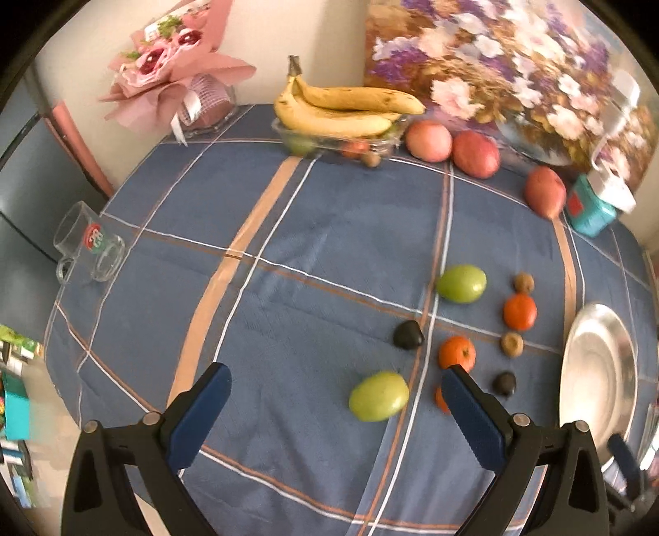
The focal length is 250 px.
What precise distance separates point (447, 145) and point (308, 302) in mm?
292

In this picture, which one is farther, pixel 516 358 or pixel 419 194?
pixel 419 194

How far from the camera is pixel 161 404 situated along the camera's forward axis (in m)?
0.204

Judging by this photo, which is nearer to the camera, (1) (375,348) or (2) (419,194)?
(1) (375,348)

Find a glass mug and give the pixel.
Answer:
(88, 247)

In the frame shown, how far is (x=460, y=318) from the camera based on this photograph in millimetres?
231

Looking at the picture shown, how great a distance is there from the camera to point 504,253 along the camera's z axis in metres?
0.256

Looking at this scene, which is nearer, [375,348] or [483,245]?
[375,348]

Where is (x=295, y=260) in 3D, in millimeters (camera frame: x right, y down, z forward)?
(-40, -30, 264)

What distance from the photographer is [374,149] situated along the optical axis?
0.955 ft

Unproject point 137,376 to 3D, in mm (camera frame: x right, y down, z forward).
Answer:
(-228, 101, 216)

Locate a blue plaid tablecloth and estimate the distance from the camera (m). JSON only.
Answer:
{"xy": [321, 247], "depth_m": 0.270}

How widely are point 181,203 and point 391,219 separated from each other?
305 millimetres

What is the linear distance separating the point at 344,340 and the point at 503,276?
19.7 centimetres

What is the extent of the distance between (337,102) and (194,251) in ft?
0.903

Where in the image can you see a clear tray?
(331, 144)

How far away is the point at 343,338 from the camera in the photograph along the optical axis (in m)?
0.229

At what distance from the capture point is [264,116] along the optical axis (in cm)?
40.9

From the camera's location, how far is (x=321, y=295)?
0.248m

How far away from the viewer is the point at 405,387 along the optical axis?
185 mm
